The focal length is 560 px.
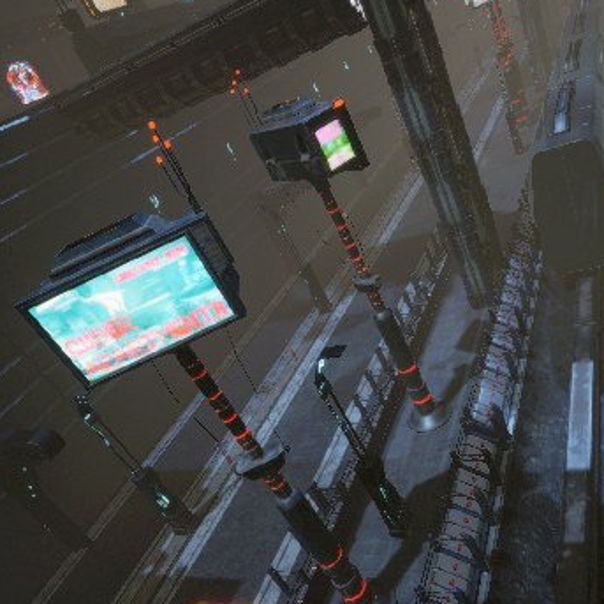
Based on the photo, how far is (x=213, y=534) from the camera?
16958 millimetres

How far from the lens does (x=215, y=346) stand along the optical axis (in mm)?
27282

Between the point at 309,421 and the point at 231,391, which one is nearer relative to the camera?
the point at 309,421

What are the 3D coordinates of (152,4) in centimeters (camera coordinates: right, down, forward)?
(-1019, -2118, 4527)

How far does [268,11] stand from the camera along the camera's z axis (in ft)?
57.5

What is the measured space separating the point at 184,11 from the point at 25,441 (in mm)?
23529

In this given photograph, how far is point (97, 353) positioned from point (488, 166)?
1192 inches

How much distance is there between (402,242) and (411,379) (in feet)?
49.2

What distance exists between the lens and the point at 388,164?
44359mm

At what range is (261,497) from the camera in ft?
56.9

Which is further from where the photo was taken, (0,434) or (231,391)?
(231,391)

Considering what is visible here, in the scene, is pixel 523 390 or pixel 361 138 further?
pixel 361 138

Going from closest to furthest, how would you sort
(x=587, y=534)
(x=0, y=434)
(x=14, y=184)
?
(x=587, y=534) → (x=0, y=434) → (x=14, y=184)

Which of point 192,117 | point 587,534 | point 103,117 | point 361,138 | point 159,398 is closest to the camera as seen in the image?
point 587,534

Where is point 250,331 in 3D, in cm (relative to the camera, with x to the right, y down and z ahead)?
(-230, 161, 2872)

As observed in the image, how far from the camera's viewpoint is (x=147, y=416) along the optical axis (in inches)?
924

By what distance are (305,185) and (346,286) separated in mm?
5492

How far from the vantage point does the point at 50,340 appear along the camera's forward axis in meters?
8.52

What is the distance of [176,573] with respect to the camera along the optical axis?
16.3m

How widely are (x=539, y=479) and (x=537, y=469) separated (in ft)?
1.11

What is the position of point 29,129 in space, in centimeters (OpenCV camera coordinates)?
(-912, -580, 2196)

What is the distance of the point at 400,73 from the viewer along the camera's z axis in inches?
683

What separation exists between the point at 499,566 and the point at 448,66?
215 ft
